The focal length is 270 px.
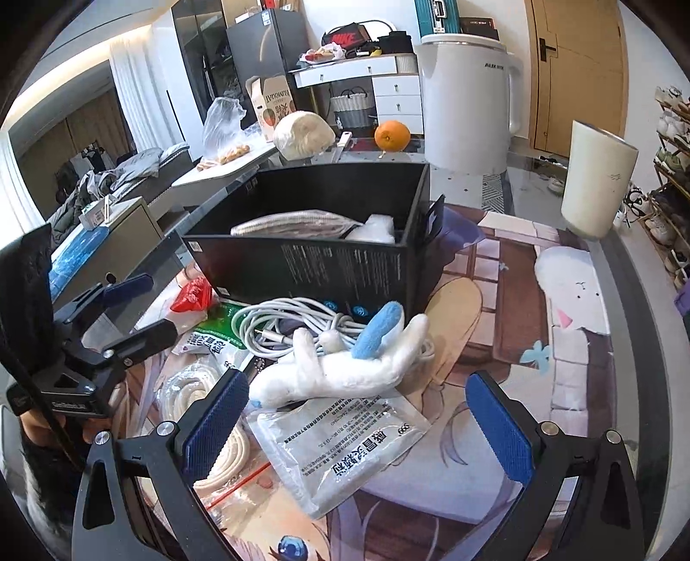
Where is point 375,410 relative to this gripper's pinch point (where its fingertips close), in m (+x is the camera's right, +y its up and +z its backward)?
(0.009, -0.025, -0.009)

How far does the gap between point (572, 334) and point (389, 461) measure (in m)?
0.16

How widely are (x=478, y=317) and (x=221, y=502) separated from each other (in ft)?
0.70

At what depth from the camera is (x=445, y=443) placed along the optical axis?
12.5 centimetres

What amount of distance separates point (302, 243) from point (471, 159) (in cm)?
33.1

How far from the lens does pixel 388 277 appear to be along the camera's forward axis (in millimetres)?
136

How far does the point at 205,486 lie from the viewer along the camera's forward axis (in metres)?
0.11

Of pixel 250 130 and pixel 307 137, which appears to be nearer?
pixel 307 137

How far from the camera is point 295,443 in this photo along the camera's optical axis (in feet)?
0.41

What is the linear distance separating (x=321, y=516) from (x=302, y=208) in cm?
26.5

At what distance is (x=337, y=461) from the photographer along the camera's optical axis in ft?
0.41

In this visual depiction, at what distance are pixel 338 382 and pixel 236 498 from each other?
4.08 inches

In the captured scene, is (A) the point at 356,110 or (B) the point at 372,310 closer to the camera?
(B) the point at 372,310

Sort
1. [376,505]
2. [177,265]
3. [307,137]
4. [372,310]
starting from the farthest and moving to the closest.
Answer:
[307,137]
[177,265]
[372,310]
[376,505]

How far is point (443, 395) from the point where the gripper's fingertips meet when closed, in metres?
0.06

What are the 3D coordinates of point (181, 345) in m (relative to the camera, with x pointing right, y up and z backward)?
(-0.149, -0.039, -0.185)

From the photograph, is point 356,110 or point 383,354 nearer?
point 383,354

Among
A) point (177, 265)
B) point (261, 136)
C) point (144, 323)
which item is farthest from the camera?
point (261, 136)

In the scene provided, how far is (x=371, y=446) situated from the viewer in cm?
12.8

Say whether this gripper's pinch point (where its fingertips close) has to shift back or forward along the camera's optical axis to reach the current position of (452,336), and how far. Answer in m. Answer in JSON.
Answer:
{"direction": "forward", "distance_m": 0.041}

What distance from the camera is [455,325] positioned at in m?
0.18

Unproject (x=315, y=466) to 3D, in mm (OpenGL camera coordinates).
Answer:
(-23, -90, -121)

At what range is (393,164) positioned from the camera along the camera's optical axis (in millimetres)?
201

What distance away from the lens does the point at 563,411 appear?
11.8cm

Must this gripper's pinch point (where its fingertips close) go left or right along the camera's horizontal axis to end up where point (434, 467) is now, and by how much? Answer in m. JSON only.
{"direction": "right", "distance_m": 0.040}

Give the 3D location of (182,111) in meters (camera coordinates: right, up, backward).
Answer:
(-2.059, 2.196, -1.987)

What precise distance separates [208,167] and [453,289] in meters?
1.29
